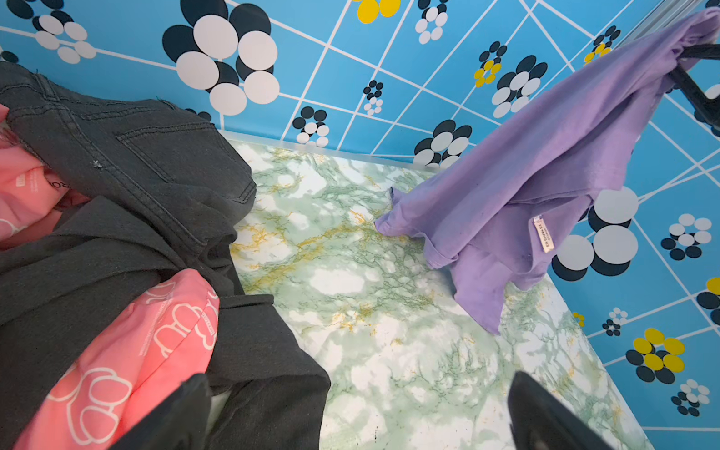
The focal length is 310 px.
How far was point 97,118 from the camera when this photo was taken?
0.334 metres

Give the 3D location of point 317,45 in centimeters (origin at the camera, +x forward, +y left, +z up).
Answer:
(46.2, 6.5, 26.0)

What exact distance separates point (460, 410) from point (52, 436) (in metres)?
0.418

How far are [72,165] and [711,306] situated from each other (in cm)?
94.6

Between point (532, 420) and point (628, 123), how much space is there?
1.167ft

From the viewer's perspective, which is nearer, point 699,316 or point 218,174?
point 218,174

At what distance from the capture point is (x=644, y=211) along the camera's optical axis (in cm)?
62.5

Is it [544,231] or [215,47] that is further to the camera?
[215,47]

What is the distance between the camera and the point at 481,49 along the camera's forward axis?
55.2 centimetres

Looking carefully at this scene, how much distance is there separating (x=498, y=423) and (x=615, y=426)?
0.282 meters

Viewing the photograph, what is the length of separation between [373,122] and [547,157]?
35.4 centimetres

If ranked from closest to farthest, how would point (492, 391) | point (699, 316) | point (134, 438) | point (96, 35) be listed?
point (134, 438) < point (96, 35) < point (492, 391) < point (699, 316)

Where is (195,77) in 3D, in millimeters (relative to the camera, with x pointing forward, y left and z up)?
(443, 244, 206)

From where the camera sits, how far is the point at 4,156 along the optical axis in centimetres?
26.5

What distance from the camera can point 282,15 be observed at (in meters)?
0.414

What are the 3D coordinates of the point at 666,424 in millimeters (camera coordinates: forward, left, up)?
(594, -575, -351)

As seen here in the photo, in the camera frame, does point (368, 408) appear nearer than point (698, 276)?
Yes

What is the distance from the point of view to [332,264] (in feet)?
1.498

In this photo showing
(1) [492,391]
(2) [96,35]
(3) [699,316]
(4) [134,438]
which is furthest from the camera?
(3) [699,316]

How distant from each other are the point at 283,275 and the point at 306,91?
0.298 meters

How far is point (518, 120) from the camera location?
36.2 centimetres

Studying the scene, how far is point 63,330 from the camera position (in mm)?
198

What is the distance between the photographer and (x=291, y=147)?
1.828ft
